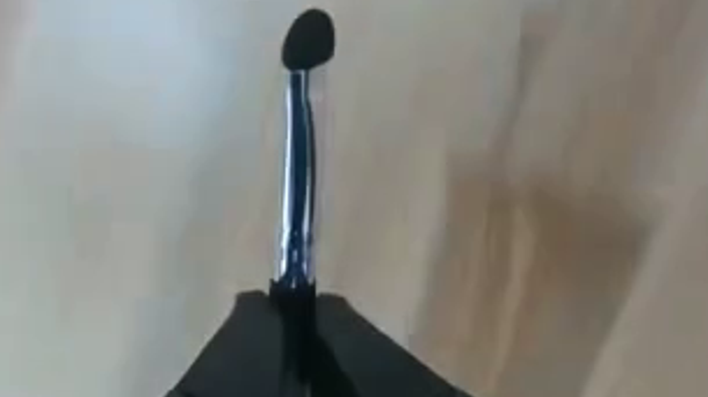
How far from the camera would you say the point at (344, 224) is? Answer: Approximately 5.6 inches
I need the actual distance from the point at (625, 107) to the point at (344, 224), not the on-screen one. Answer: Approximately 2.1 inches
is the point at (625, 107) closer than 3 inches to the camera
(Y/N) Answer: N
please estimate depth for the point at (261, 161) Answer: Approximately 5.5 inches
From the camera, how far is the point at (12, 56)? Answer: Approximately 5.2 inches
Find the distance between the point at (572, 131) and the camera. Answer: Approximately 5.6 inches
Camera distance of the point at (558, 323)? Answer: Approximately 5.8 inches
